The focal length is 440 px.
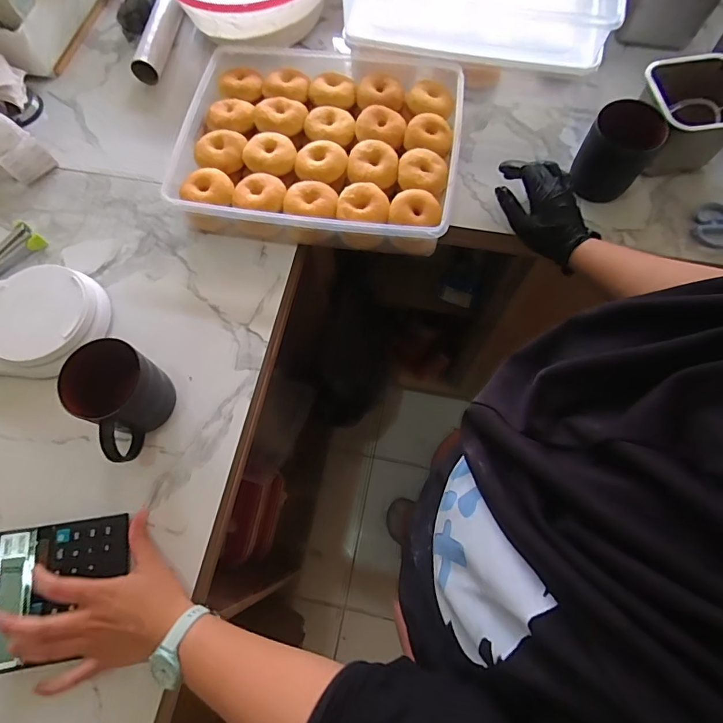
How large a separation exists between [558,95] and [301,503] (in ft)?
3.391

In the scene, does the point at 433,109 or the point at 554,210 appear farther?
the point at 433,109

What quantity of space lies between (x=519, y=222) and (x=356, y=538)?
3.232 feet

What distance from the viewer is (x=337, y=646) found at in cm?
108.4

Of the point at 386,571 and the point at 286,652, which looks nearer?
the point at 286,652

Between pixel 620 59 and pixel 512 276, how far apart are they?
1.160ft

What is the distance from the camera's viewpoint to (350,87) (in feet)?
2.008

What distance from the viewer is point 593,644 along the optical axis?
16.0cm

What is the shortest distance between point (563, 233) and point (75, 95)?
754 millimetres

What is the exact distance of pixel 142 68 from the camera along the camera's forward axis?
2.204 ft

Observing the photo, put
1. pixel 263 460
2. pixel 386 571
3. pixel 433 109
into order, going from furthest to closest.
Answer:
1. pixel 386 571
2. pixel 263 460
3. pixel 433 109

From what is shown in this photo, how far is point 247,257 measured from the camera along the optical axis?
591 millimetres

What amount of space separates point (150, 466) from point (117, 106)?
0.596 m

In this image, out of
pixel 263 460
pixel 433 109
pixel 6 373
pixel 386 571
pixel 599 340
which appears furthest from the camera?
pixel 386 571

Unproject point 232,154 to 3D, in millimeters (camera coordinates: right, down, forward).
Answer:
(-171, -275, 586)

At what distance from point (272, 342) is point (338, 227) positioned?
161 millimetres

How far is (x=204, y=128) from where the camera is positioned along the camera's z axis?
615mm

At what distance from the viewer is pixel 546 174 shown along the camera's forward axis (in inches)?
21.21

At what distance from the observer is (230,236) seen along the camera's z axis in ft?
1.947

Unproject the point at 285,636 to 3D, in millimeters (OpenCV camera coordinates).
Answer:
(-180, 654, 1047)

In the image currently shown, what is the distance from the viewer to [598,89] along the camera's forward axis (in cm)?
64.6

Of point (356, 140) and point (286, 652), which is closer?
point (286, 652)

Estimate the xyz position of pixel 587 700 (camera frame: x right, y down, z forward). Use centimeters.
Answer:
(8.1, 12.2, 15.8)
